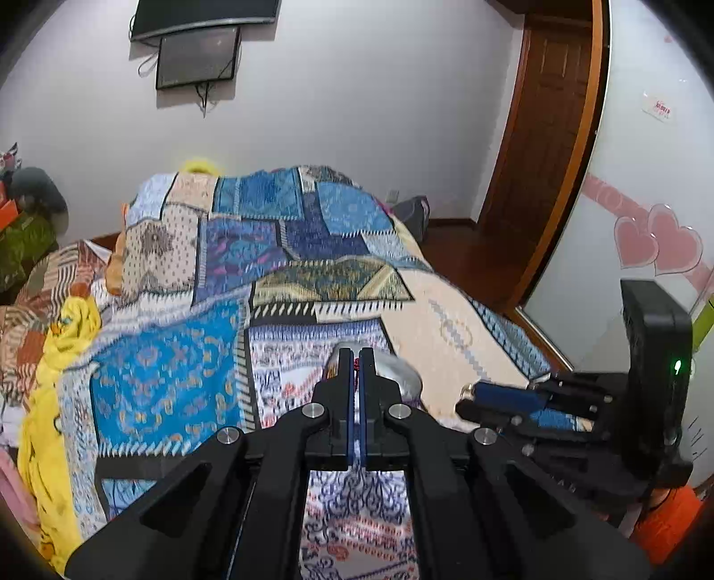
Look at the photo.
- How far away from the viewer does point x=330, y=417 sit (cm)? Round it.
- 8 centimeters or so.
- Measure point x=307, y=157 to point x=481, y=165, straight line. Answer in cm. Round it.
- Estimated: 138 centimeters.
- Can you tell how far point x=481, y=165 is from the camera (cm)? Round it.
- That's 188 centimeters.
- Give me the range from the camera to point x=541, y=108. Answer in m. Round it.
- It's roughly 1.26 meters from the lens.
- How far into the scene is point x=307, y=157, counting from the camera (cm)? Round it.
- Somewhere near 139 centimeters.
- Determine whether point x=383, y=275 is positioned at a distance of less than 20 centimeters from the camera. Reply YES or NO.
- NO
